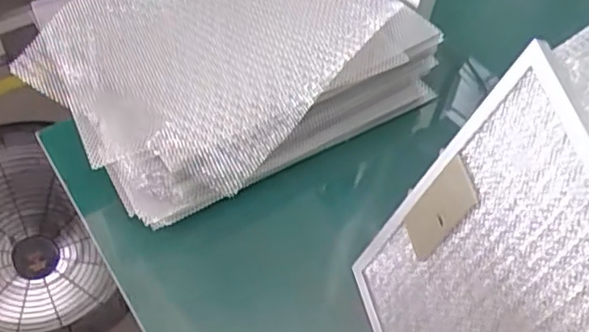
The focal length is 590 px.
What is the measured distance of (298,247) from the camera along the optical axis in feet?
3.09

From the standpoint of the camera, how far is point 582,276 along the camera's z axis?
1.064ft

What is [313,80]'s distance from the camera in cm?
56.8

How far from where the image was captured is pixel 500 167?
392 millimetres

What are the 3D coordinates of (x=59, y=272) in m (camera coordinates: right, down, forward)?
(-0.426, 0.193, 1.060)

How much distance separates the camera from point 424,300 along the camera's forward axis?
47.0 centimetres

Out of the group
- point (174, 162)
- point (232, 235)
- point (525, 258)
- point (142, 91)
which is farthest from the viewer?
point (232, 235)

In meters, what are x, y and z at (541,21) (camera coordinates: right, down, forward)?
(0.396, -0.233, 0.969)

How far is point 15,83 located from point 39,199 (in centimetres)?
69.0

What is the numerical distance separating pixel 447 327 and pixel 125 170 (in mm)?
299

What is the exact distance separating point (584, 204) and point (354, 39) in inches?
13.03

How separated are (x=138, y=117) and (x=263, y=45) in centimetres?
14.6

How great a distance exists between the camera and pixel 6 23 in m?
1.55

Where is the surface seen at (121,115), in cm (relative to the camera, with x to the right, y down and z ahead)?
(-16.5, -4.8, 55.6)

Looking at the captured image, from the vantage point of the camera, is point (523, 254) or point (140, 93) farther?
point (140, 93)

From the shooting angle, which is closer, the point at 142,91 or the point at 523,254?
the point at 523,254

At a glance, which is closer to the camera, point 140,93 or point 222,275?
point 140,93

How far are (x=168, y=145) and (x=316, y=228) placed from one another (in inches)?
17.68

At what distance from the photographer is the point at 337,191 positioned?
926 millimetres

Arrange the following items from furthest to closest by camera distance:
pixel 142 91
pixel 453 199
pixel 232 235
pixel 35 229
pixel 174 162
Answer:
pixel 35 229
pixel 232 235
pixel 142 91
pixel 174 162
pixel 453 199

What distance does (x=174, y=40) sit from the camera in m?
0.60

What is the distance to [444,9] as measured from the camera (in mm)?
809

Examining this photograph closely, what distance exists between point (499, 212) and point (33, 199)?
87.5 centimetres
